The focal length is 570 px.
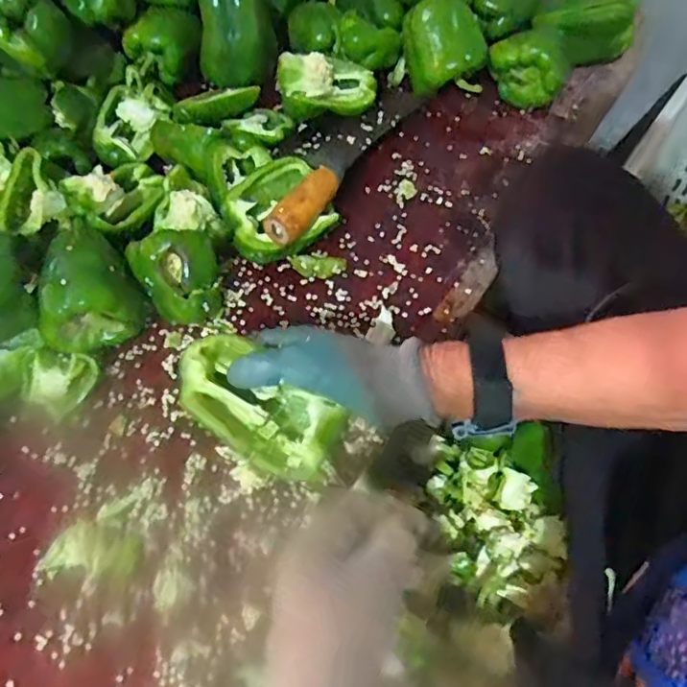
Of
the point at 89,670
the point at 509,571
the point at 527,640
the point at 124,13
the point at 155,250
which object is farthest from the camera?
the point at 124,13

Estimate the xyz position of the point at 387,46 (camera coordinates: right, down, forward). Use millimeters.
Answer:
(44, -303, 586)

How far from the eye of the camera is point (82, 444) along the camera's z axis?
0.454 meters

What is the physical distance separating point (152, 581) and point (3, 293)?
0.819 ft

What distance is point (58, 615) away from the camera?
397mm

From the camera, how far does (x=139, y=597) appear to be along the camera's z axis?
401 millimetres

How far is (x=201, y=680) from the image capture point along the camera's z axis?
378 mm

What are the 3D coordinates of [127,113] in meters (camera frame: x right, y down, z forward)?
(-0.218, -0.232, 0.579)

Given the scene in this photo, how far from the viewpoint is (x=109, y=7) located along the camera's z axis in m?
0.557

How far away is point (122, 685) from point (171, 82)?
553mm

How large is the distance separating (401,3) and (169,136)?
280mm

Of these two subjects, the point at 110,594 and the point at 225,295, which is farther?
the point at 225,295

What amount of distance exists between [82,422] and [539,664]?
0.387m

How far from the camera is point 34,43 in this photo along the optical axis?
1.701 ft

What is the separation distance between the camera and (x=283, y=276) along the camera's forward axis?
52.3 cm

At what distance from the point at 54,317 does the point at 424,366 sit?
0.927 feet

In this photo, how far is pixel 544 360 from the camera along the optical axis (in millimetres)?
347

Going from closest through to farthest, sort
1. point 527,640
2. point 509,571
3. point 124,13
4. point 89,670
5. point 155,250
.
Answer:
point 89,670 < point 527,640 < point 155,250 < point 509,571 < point 124,13

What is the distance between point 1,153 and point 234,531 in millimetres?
410

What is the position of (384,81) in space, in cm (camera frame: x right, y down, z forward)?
(4.3, -27.6, 60.5)

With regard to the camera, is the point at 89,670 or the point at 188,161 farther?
the point at 188,161

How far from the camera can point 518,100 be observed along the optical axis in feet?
1.989

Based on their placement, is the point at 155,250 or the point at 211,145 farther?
the point at 211,145
